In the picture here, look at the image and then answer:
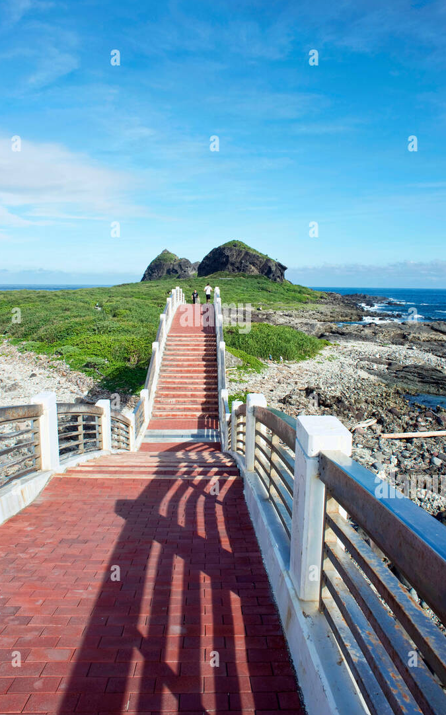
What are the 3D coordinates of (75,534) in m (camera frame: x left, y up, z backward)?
(1.67, -2.00, -4.98)

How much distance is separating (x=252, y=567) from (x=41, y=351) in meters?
24.0

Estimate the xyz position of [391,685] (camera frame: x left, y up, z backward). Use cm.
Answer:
(-67, -130, -178)

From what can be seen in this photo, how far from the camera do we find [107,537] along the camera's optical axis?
4910 mm

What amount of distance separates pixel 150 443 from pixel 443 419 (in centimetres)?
1307

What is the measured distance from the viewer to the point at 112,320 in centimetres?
3261

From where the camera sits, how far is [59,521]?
5.37m

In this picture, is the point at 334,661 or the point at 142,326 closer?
the point at 334,661

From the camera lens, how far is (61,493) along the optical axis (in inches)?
250

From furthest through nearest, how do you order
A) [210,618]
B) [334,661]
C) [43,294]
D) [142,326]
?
[43,294] > [142,326] > [210,618] > [334,661]

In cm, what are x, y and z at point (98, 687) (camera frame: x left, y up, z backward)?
(76, -202, -272)

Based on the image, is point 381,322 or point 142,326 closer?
point 142,326

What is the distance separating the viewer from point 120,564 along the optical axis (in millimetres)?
4271

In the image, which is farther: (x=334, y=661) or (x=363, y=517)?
(x=334, y=661)

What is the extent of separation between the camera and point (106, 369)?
22.5 meters

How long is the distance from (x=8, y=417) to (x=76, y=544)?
1.90 metres

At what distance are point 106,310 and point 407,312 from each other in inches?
2170

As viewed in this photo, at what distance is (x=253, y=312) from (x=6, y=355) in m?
28.3

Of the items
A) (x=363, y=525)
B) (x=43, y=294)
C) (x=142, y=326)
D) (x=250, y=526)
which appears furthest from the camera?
(x=43, y=294)

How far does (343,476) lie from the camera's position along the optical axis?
2327 millimetres

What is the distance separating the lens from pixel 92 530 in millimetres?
5105

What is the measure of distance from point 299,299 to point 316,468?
68244 mm

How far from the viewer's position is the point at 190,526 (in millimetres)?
5298
